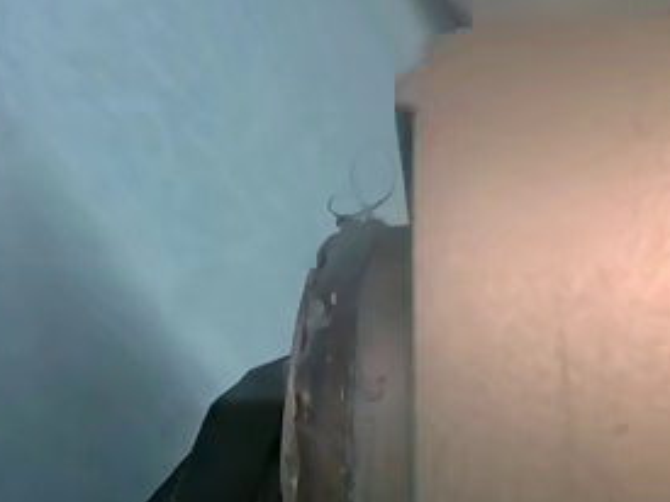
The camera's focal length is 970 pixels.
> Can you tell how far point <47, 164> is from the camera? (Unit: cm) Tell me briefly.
The depth of point <47, 164> is 17.3 cm.
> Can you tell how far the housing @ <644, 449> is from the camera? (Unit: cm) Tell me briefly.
The depth of the housing @ <644, 449> is 6.0 cm.
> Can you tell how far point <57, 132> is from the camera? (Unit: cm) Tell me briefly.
The depth of point <57, 132> is 18.0 cm.
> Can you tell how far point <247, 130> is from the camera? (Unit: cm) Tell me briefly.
The depth of point <247, 130> is 25.0 cm.
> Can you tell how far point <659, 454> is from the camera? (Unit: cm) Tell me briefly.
The depth of point <659, 454> is 5.9 cm.
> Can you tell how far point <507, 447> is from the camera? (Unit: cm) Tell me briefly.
The depth of point <507, 447> is 6.0 cm.
